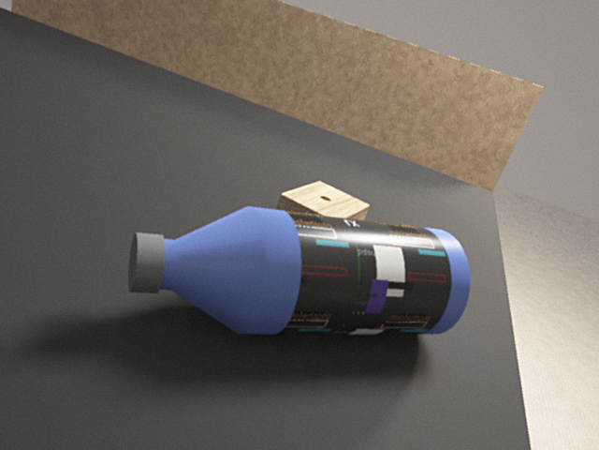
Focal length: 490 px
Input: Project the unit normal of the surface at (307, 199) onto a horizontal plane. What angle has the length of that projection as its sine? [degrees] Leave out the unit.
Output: 0
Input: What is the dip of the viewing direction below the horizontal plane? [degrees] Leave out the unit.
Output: 23
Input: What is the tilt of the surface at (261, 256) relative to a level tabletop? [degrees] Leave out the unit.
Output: 53
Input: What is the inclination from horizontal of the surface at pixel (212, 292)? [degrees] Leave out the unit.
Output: 89
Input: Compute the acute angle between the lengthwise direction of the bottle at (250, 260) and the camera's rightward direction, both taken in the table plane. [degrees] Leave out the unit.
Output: 20
